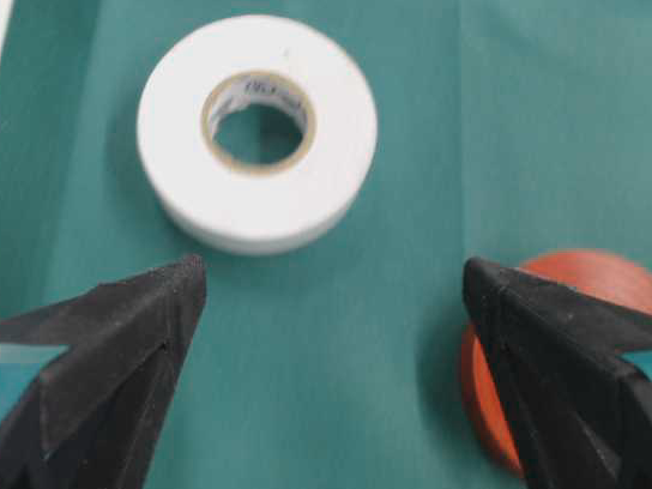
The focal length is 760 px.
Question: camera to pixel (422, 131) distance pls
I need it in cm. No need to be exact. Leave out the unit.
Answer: 27

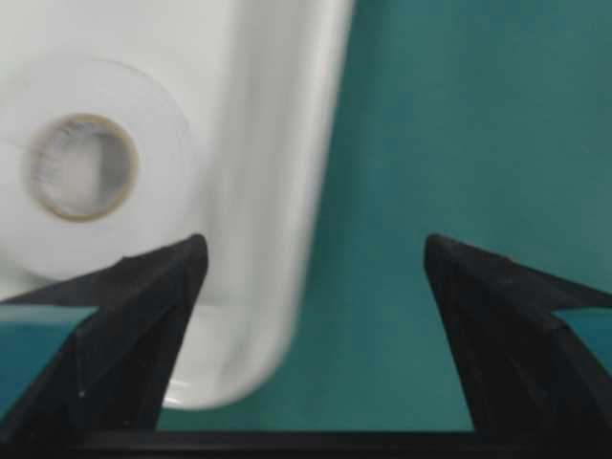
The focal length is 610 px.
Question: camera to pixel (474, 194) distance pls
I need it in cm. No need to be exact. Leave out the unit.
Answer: 22

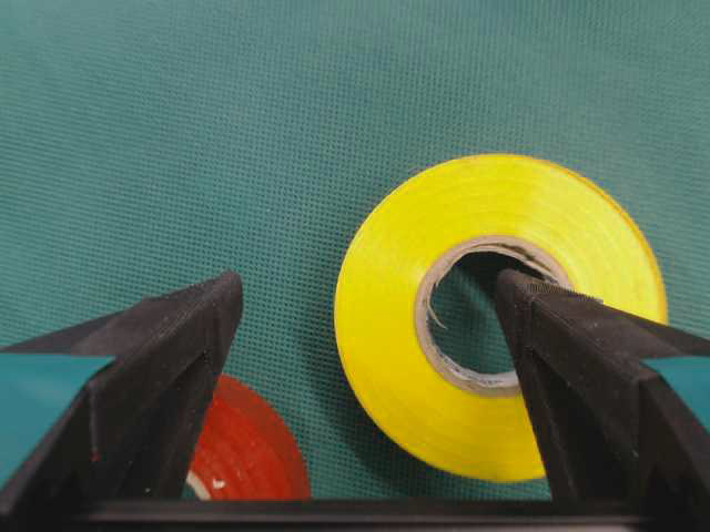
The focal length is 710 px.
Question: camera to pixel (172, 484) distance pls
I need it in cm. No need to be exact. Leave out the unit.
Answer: 13

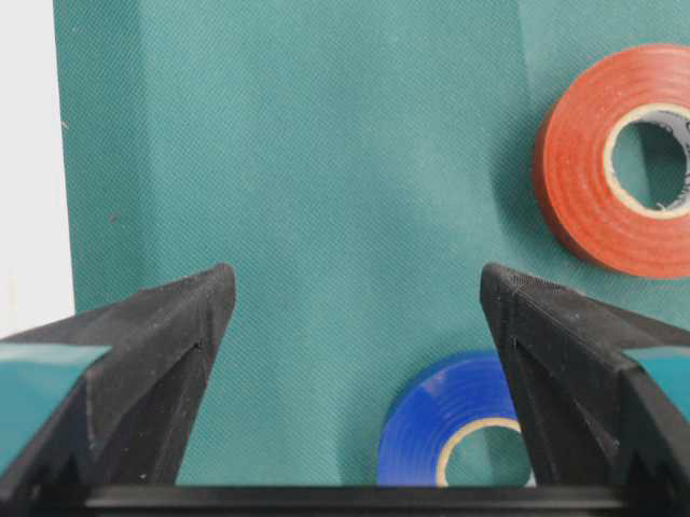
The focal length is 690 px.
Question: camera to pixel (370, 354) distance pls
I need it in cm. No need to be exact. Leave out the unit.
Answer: 23

